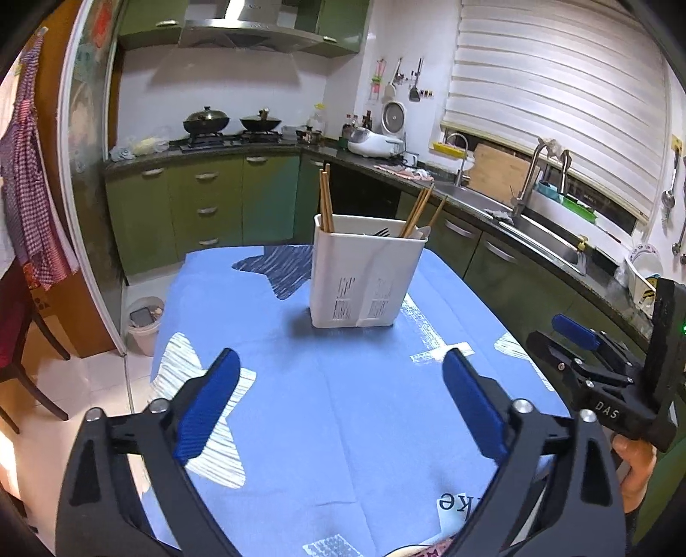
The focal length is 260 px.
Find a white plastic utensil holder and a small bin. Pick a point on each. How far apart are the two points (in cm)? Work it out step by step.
White plastic utensil holder: pixel (365, 279), depth ≈ 34.2 cm
Small bin: pixel (143, 321), depth ≈ 95.8 cm
Offset in the image plane ≈ 96.2 cm
Depth offset = 95.8 - 34.2 = 61.6 cm
Straight-line distance = √(offset in the image plane² + depth offset²) = √(96.2² + 61.6²) = 114.2 cm
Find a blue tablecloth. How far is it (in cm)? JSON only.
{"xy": [343, 406], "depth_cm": 28.3}
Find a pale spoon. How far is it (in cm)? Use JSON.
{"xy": [422, 232], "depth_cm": 33.7}
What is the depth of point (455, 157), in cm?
131.9
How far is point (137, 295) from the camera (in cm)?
128.3
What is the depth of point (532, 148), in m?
0.98
